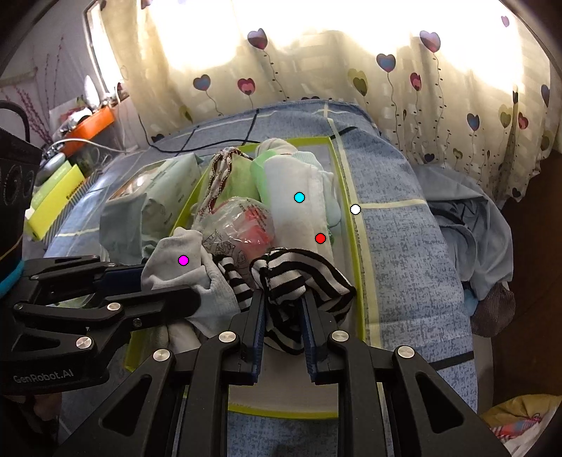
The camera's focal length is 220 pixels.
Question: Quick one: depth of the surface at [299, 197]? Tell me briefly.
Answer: Seen from the camera, the surface at [299, 197] lies at a depth of 5.7 inches.

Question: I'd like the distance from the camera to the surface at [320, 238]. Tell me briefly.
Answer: The distance from the camera to the surface at [320, 238] is 5.5 inches.

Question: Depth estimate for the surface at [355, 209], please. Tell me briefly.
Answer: From the viewpoint of this photo, the surface at [355, 209] is 8.0 inches away.

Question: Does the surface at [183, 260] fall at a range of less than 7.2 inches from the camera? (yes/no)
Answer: Yes.

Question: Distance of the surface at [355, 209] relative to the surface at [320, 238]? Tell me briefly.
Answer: The straight-line distance between the surface at [320, 238] and the surface at [355, 209] is 3.3 inches.

